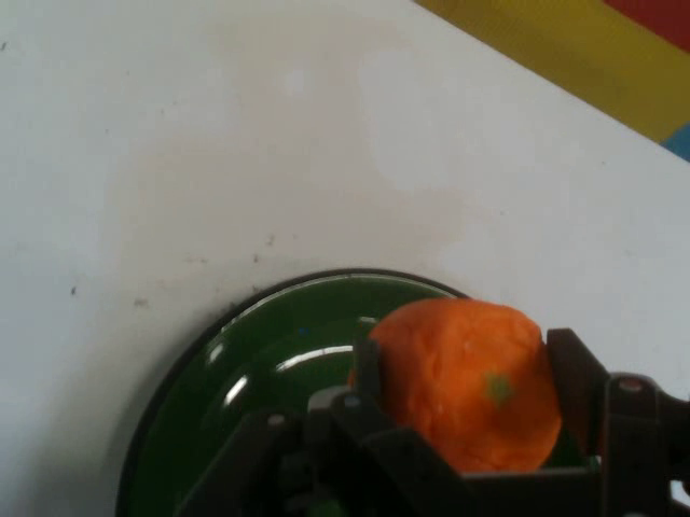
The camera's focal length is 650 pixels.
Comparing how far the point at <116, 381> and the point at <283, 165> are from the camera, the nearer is the point at <116, 381>.
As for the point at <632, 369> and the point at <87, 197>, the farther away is the point at <632, 369>.
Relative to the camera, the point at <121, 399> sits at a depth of 29.5 cm.
